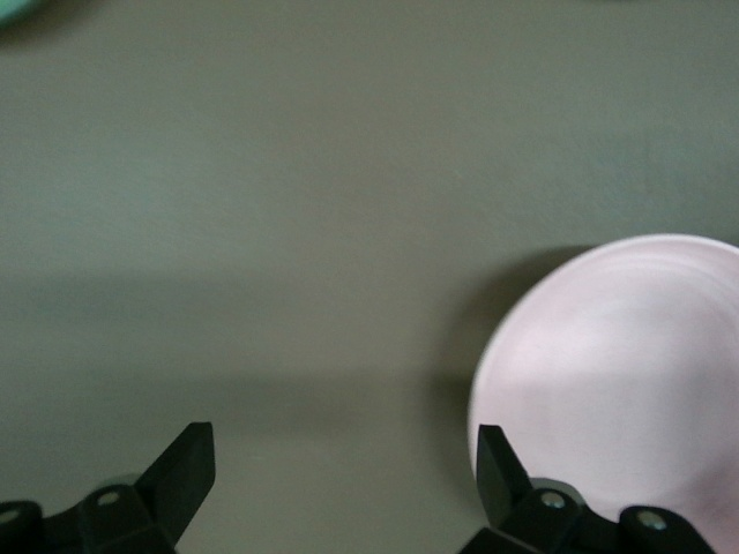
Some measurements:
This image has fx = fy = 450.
Query: lateral offset of the pink plate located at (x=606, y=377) from the gripper fingers? Give it in centimeters. A rough figure will do.
Result: right 15 cm
Query: The pink plate: still ahead of the fingertips after they advance 7 cm in the direction they face?
Result: yes
